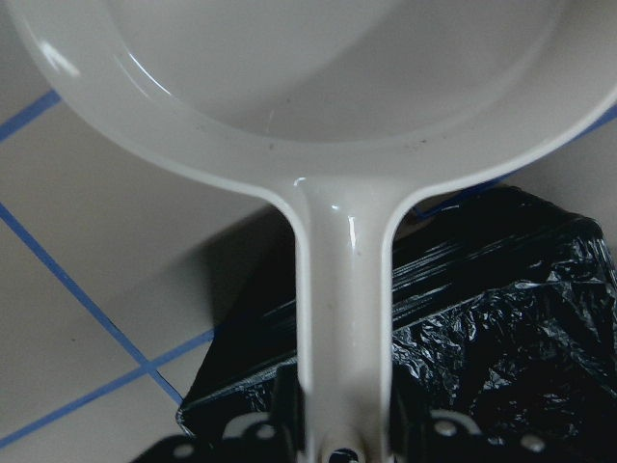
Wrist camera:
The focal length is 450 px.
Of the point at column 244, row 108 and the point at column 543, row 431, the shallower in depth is the point at column 244, row 108.
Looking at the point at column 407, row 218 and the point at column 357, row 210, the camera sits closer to the point at column 357, row 210.
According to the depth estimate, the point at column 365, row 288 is 0.141 m from the camera.
